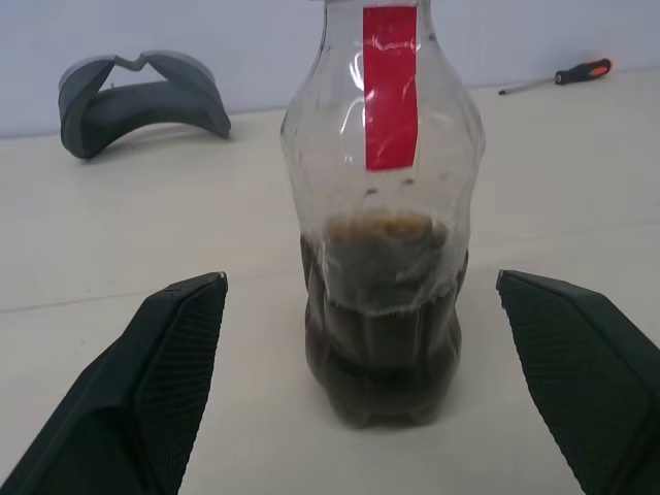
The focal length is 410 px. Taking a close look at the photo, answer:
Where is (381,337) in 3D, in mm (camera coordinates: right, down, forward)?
(16, 27, 127)

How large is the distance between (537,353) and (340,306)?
0.187 feet

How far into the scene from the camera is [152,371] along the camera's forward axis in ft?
0.20

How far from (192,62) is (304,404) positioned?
0.37 metres

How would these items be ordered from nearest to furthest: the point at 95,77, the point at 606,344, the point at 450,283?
1. the point at 606,344
2. the point at 450,283
3. the point at 95,77

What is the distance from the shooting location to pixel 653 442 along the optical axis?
5.6 cm

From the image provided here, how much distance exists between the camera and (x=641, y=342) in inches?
2.50

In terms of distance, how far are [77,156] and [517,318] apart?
44.9cm

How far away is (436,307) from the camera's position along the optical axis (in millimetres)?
125

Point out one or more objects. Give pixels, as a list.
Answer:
- red label (391, 87)
- bottle (381, 216)

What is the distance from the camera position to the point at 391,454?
0.476 feet

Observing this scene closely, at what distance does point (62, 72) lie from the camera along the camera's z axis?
483mm

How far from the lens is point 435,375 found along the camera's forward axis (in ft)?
0.46

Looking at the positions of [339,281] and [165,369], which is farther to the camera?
[339,281]

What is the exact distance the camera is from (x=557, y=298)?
0.08 m

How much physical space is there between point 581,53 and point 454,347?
23.17 inches

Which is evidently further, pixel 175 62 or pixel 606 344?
pixel 175 62

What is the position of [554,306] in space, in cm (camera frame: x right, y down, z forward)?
(4.4, 1.1, 7.8)
